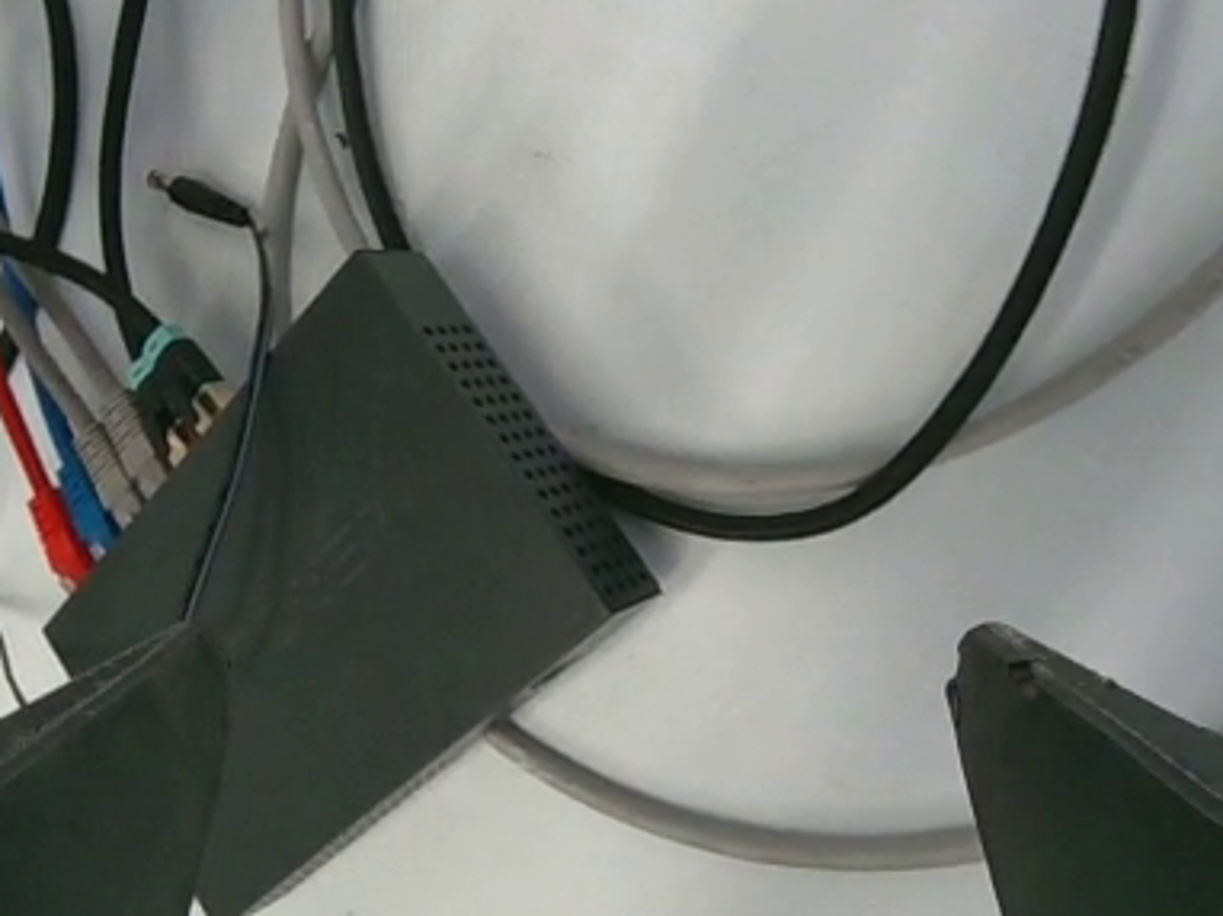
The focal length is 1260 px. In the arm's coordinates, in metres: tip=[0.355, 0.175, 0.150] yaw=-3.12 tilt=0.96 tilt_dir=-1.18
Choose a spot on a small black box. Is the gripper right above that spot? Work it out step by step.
Small black box: pixel (417, 558)
Going straight down, the gripper lands at: (883, 575)
Offset right in the image ≈ -0.097 m
Offset up in the image ≈ 0.003 m
Image right, in the arm's axes = (cos(yaw), sin(yaw)) = (cos(-3.12), sin(-3.12)) = (-1.000, -0.022)
Image up, in the arm's axes = (-sin(yaw), cos(yaw)) = (0.022, -1.000)
Move = offset right · image right + offset up · image up = -0.097 · (-1.000, -0.022) + 0.003 · (0.022, -1.000) = (0.097, -0.001) m
Goal = tip + move = (0.355, 0.175) + (0.097, -0.001) = (0.452, 0.174) m
Length of the move = √(0.097² + (-0.001)²) = 0.097 m
Lined up (within 0.02 m)? 0.097 ≥ 0.02, so no
